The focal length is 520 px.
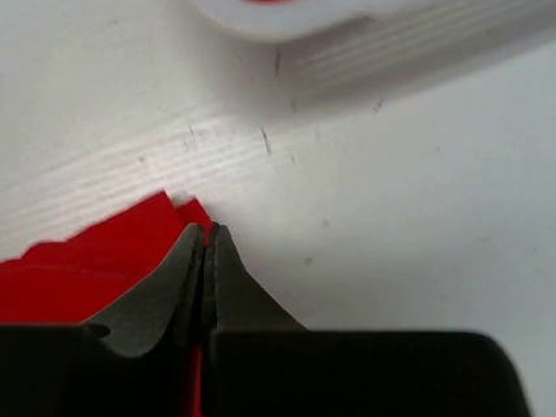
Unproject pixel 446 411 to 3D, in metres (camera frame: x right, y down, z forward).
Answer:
(0.010, 0.012, 0.032)

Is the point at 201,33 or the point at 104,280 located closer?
the point at 104,280

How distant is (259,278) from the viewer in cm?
28.0

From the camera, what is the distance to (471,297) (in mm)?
285

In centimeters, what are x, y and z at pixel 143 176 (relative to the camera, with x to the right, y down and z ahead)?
(-7.4, -1.7, 27.8)

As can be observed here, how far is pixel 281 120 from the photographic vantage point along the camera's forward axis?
28.3cm

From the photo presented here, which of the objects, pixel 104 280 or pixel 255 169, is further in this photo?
pixel 255 169

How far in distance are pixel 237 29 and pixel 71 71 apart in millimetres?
142

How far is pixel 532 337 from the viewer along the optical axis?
28.6cm

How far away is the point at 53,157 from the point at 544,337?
0.925ft

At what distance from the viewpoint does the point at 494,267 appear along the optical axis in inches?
11.27

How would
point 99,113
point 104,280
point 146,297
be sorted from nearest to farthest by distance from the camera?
1. point 146,297
2. point 104,280
3. point 99,113

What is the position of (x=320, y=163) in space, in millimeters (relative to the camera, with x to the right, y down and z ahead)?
(22, -25, 283)

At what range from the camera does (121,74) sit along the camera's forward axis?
27.9 cm

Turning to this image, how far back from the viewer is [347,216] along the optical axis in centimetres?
28.3

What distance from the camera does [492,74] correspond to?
11.40 inches

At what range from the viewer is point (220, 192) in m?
0.280

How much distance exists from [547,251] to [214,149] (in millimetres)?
186

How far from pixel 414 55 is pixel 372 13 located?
11.2cm

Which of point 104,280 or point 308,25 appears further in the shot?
point 104,280

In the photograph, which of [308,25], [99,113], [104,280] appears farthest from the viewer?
[99,113]

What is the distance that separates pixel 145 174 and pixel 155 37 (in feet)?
0.255

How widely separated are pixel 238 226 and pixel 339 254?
0.056 metres
